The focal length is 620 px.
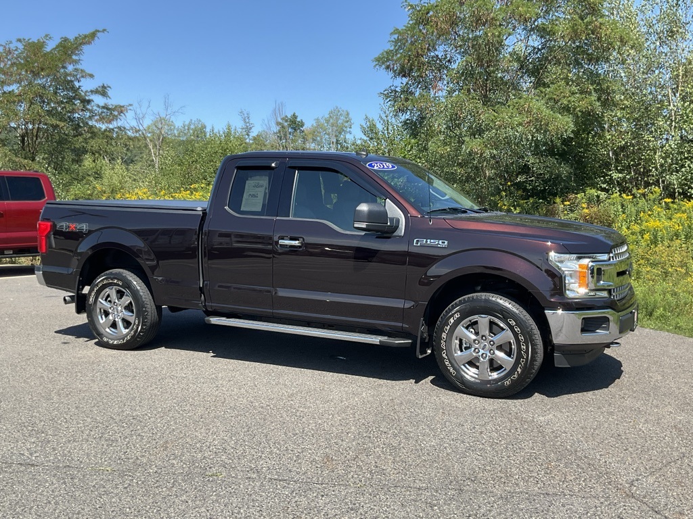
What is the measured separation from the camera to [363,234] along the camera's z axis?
5395 millimetres

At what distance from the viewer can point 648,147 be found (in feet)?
55.1

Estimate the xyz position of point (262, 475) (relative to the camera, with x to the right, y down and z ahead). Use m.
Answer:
(-0.48, 1.24, 3.56)

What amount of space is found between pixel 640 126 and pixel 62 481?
17.2 m

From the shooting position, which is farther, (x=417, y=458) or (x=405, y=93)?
(x=405, y=93)

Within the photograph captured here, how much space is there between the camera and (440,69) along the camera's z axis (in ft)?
51.8

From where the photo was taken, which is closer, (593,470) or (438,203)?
(593,470)

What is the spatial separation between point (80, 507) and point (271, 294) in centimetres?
284

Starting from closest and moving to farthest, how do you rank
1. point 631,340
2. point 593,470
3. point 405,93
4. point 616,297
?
point 593,470 → point 616,297 → point 631,340 → point 405,93

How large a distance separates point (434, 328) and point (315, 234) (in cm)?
133

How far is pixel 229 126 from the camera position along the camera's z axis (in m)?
27.9

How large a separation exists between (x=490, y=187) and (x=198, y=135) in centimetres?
3739

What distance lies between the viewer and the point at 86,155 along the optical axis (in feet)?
90.5

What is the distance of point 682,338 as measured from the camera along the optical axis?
6.95 m

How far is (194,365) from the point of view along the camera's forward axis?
598 centimetres

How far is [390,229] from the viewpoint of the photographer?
520 cm

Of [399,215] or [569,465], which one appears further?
[399,215]

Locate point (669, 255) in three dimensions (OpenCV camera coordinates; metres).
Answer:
(5.20, -0.06, 10.02)

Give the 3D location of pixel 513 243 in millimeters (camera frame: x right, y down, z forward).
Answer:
(1312, -125, 4879)

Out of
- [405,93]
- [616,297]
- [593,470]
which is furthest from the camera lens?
[405,93]

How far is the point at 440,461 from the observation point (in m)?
3.78

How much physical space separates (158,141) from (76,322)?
220 feet

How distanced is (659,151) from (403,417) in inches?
586
